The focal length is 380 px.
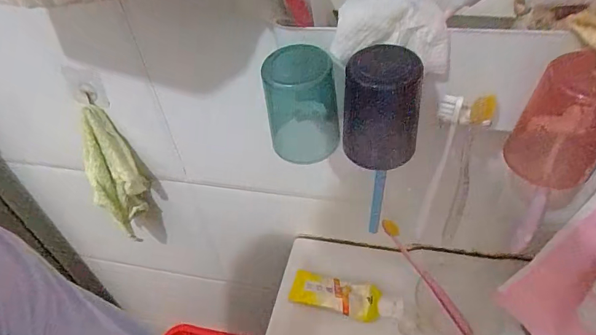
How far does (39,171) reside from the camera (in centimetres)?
68.9

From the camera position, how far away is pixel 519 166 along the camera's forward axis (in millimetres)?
340

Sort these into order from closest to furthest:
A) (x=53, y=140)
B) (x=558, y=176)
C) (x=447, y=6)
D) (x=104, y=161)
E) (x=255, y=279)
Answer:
(x=447, y=6) < (x=558, y=176) < (x=104, y=161) < (x=53, y=140) < (x=255, y=279)

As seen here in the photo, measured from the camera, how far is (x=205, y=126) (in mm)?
540

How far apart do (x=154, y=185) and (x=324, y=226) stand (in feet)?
0.968

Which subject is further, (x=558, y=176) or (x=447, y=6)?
(x=558, y=176)

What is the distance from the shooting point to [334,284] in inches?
22.02

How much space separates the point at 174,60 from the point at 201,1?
0.392ft

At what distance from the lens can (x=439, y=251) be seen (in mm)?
582

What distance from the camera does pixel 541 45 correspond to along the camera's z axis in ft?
0.929

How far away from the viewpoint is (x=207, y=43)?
0.422 meters

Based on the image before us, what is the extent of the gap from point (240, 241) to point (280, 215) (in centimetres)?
13.9

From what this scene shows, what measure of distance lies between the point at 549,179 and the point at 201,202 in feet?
1.652

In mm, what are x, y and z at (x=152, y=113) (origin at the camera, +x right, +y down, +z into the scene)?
(-209, -77, 540)

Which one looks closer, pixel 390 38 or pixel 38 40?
pixel 390 38

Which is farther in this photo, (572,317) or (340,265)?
(340,265)

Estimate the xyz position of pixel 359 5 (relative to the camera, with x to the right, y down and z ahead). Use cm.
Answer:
(4.7, -12.6, 29.2)

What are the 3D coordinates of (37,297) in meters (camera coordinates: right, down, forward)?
(-0.142, 0.071, 0.205)

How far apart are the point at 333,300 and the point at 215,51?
0.375 m

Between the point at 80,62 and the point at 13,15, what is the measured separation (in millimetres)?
91

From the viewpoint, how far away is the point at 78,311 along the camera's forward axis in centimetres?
23.3

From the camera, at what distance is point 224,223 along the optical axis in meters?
0.689

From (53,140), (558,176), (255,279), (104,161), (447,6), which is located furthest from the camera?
(255,279)
